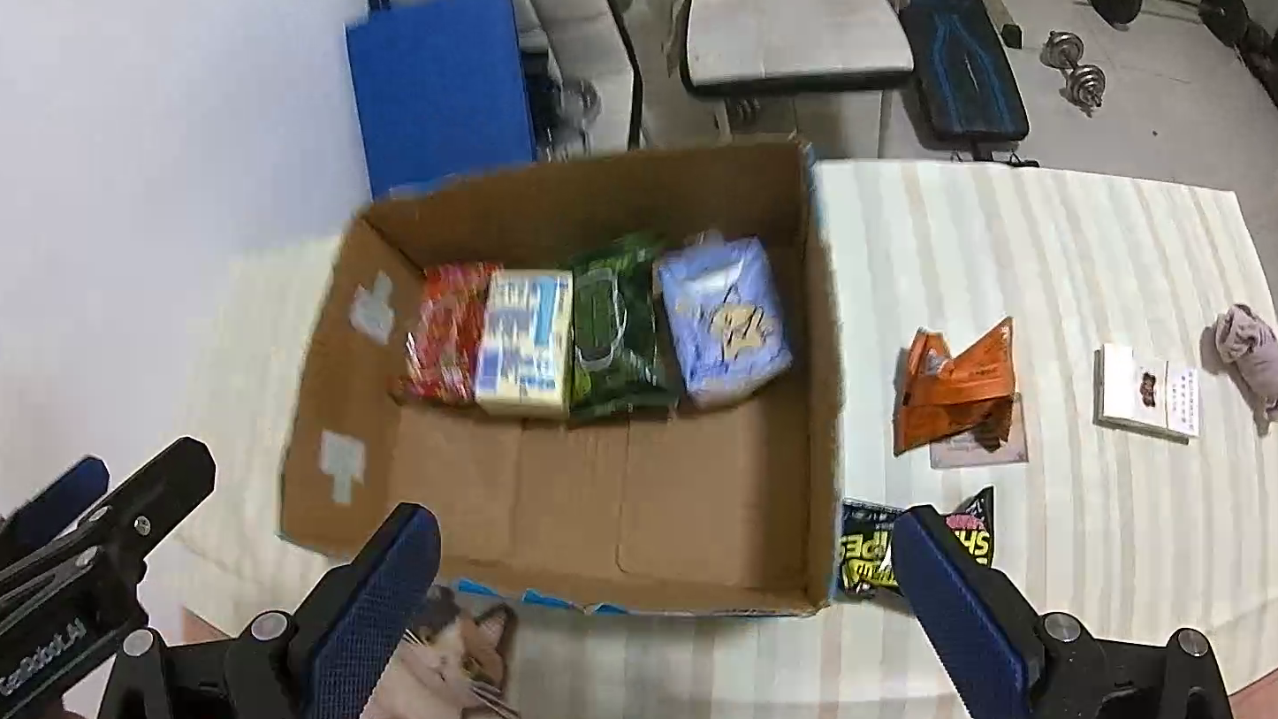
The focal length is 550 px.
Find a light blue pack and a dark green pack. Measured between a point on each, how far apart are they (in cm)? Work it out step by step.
Light blue pack: at (726, 319), depth ≈ 33.2 cm
Dark green pack: at (619, 328), depth ≈ 33.6 cm
Gap in the image plane ≈ 6.5 cm
Depth gap = 33.6 - 33.2 = 0.4 cm
Distance = sqrt(gap in the image plane^2 + depth gap^2) = sqrt(6.5^2 + 0.4^2) = 6.5 cm
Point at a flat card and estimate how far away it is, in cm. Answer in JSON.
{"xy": [1008, 447], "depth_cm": 31.1}
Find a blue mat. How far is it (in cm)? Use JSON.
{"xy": [443, 89], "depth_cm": 75.0}
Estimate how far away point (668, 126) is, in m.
1.296
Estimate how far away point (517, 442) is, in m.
0.370
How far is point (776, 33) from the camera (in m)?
0.883
